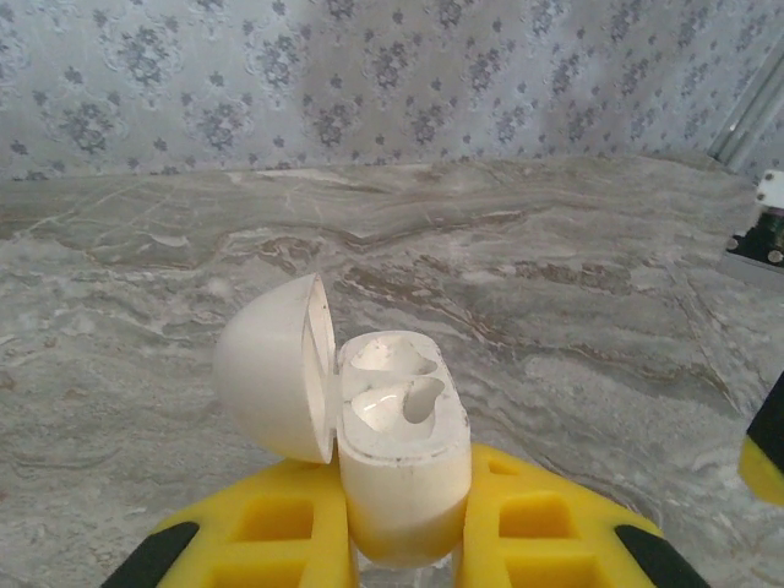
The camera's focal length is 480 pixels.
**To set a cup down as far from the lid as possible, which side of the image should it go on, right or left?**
right

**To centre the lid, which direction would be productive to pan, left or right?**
left

